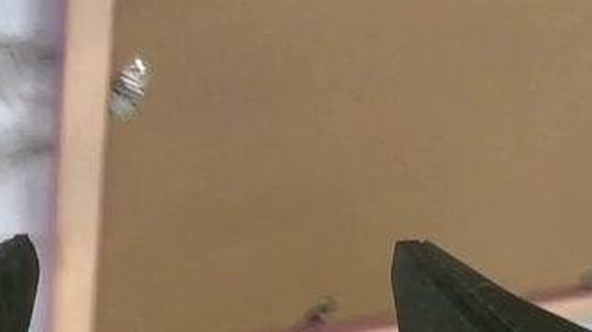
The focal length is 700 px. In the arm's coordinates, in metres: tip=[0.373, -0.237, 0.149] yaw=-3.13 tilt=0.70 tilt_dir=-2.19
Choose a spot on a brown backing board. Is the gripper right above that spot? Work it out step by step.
Brown backing board: pixel (418, 9)
Going straight down, the gripper lands at: (85, 129)
Error right in the image ≈ 0.149 m
Error up in the image ≈ 0.034 m
Image right, in the arm's axes = (cos(yaw), sin(yaw)) = (cos(-3.13), sin(-3.13)) = (-1.000, -0.012)
Image up, in the arm's axes = (-sin(yaw), cos(yaw)) = (0.012, -1.000)
Move = error right × image right + error up × image up = 0.149 × (-1.000, -0.012) + 0.034 × (0.012, -1.000) = (-0.149, -0.036) m
Goal = tip + move = (0.373, -0.237) + (-0.149, -0.036) = (0.224, -0.273) m
Distance to move = √((-0.149)² + (-0.036)²) = 0.153 m
Lined up (within 0.02 m)? 0.153 ≥ 0.02, so no
